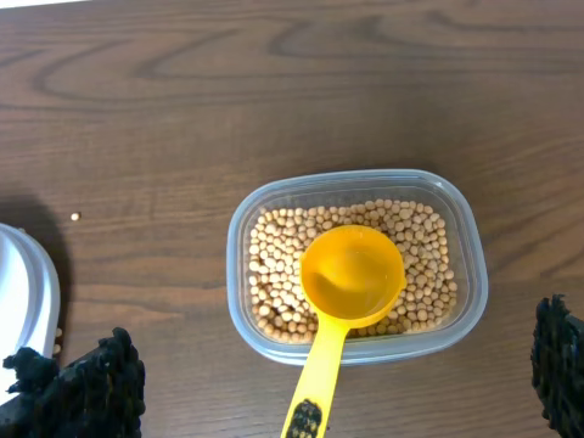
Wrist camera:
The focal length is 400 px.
Measured in 3D, the distance from the spot at column 518, row 239 to the spot at column 269, row 398 is 23.4 cm.
The distance from the camera to the spot at column 518, row 239 is 31.1 cm.
The segment joining the spot at column 152, row 301 and the spot at column 408, row 125 has a length of 26.7 cm.
